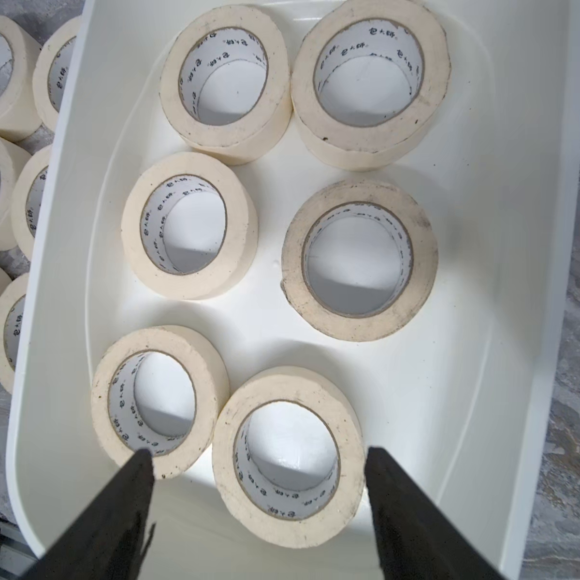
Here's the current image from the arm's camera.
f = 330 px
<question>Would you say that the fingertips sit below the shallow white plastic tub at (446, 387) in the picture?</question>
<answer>yes</answer>
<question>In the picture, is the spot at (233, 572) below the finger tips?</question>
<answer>yes</answer>
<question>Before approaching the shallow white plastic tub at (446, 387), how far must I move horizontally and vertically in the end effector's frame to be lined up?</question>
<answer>right: 5.5in / down: 3.5in</answer>
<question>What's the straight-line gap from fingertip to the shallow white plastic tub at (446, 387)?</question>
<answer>8.2in</answer>
